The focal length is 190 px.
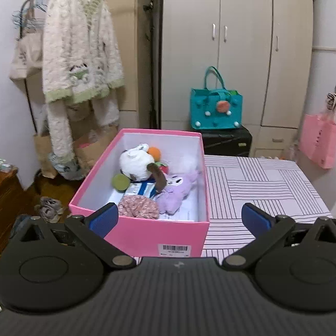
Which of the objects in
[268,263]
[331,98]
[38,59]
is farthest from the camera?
[38,59]

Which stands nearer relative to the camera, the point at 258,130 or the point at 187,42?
the point at 187,42

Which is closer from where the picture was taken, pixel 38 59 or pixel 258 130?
pixel 38 59

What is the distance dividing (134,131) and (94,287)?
1.521ft

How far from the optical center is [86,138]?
3.888 feet

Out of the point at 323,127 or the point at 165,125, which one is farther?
the point at 165,125

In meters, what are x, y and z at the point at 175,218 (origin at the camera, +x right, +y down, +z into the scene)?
(0.014, 0.101, 0.379)

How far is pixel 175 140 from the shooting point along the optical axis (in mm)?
484

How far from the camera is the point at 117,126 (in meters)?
1.387

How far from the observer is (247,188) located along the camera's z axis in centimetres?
46.5

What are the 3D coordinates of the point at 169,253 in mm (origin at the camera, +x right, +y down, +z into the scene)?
(0, 135, 286)

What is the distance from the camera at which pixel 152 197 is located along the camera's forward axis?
0.405m

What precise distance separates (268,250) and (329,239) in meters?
0.037

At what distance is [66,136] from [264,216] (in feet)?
3.248

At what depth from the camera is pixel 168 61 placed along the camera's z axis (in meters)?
1.019

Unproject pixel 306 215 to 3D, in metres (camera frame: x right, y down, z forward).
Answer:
(0.331, 0.120, 0.368)

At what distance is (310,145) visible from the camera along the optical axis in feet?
3.191

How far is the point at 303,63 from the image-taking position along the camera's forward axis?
0.932 metres

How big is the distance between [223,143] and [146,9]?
3.583 ft

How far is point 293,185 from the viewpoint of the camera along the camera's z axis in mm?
466

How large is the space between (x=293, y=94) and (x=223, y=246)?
125.7 cm

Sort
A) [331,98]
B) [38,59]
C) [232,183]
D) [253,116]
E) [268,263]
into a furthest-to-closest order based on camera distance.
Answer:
1. [253,116]
2. [38,59]
3. [331,98]
4. [232,183]
5. [268,263]
